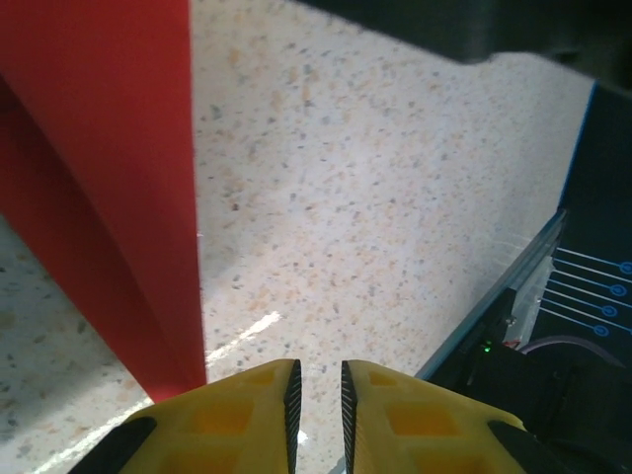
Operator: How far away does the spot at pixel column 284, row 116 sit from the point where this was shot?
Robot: The depth is 4.3 inches.
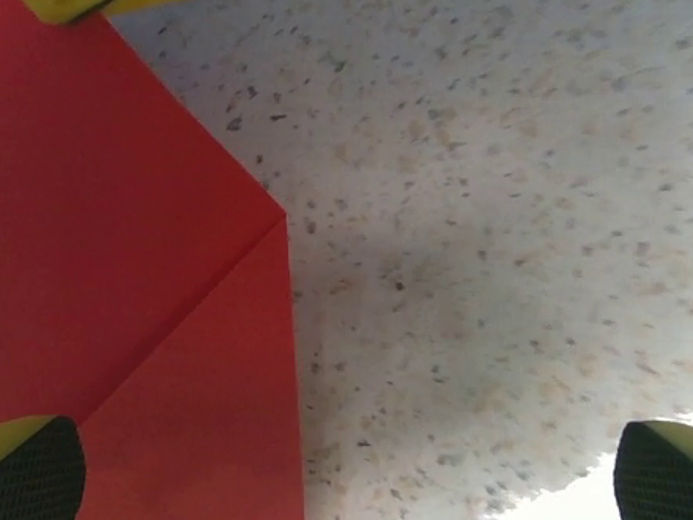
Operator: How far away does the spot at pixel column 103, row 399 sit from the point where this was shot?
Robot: The depth is 5.0 inches.
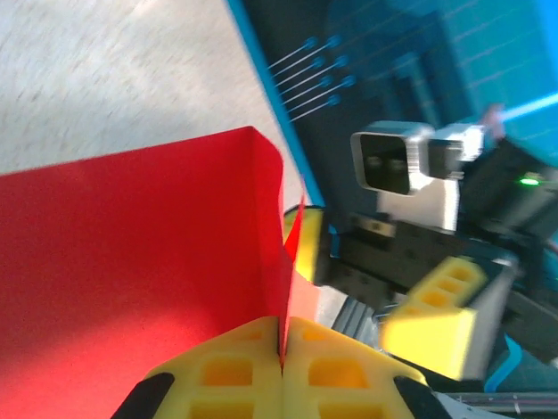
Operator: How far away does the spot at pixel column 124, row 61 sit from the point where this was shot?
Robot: The depth is 14.7 inches.
